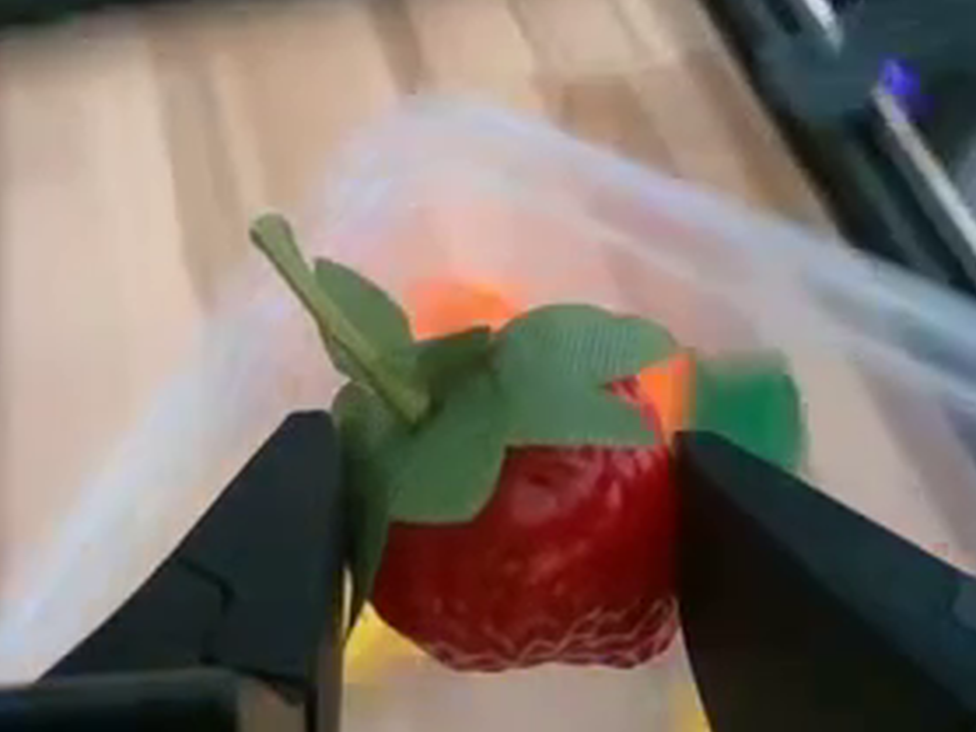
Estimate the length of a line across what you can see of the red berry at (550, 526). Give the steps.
Actual size ≈ 2.5 cm
Edge pixels: (390, 534), (673, 521)
Size in pixels = √((673 − 390)² + (534 − 521)²) = 283 px
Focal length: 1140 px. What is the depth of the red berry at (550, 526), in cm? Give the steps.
Depth = focal length × actual size / size in pixels = 1140 × 2.5 / 283 = 10.1 cm
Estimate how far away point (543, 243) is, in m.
0.320
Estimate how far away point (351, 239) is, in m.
0.314
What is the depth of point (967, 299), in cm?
29.7
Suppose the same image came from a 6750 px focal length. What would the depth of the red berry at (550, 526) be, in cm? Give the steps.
Depth = focal length × actual size / size in pixels = 6750 × 2.5 / 283 = 59.6 cm
